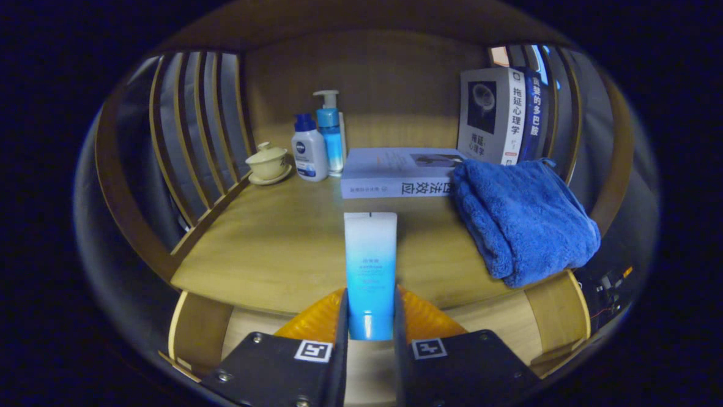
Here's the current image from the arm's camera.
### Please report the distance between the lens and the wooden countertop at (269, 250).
205 mm

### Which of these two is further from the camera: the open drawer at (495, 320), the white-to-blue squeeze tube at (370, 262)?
The open drawer

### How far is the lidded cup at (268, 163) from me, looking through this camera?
328 mm

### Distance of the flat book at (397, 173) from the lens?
287 mm

